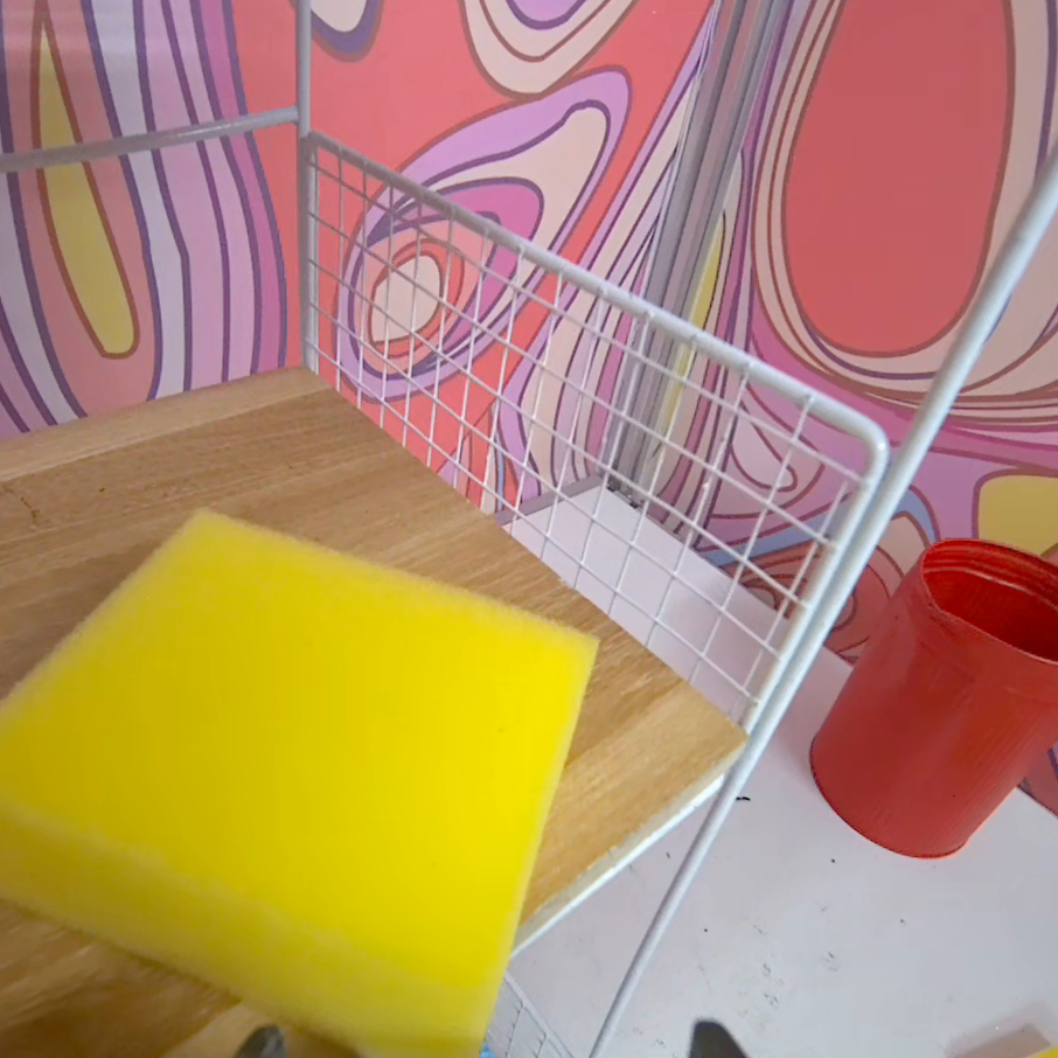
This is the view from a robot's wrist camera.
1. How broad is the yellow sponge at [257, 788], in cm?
8.7 cm
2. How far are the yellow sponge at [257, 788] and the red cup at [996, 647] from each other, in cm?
40.0 cm
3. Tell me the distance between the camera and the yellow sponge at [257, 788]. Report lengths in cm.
11.9 cm
